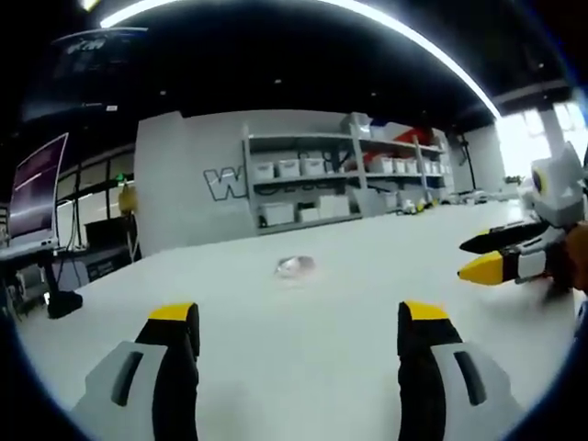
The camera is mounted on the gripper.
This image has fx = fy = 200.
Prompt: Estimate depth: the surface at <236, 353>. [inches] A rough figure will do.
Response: 5 in.

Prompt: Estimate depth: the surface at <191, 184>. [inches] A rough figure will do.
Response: 94 in.

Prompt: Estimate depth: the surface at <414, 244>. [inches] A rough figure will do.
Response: 15 in.

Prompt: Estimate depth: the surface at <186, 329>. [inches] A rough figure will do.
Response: 3 in.

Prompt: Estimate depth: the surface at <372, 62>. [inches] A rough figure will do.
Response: 80 in.

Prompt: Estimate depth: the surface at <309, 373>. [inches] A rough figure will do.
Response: 4 in.

